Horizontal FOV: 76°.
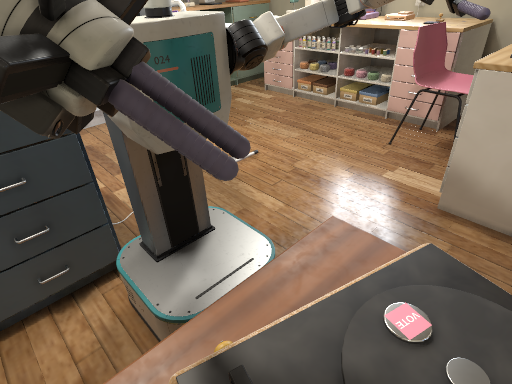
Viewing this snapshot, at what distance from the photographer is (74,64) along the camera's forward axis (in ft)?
0.606

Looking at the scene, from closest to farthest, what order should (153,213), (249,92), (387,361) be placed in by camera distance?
(387,361)
(153,213)
(249,92)

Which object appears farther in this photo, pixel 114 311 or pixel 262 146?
pixel 262 146

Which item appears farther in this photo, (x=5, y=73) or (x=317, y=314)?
(x=317, y=314)

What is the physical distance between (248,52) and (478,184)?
1.349 m

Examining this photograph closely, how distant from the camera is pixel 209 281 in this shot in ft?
3.591

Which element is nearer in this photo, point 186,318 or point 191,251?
point 186,318

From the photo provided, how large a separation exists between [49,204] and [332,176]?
5.195 ft

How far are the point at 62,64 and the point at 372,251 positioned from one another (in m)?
0.481

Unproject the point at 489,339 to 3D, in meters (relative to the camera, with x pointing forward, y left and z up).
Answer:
(0.298, -0.212, -0.134)

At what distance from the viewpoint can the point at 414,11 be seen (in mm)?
2993

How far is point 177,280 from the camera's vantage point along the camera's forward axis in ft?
3.626

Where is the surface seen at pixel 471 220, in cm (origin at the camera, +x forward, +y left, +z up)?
(168.8, -111.0, -14.7)

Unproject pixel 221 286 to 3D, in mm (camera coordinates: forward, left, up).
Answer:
(1074, 113, -310)

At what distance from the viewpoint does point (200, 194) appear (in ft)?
3.992

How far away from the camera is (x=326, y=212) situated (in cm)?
181.9

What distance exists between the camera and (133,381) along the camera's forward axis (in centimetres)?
36.8

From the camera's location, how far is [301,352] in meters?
0.307

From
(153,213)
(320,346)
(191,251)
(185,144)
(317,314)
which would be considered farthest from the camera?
(191,251)

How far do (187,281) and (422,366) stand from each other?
35.92 inches

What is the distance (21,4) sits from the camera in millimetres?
172

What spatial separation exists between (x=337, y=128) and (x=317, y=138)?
280 millimetres

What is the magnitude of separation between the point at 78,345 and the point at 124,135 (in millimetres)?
823
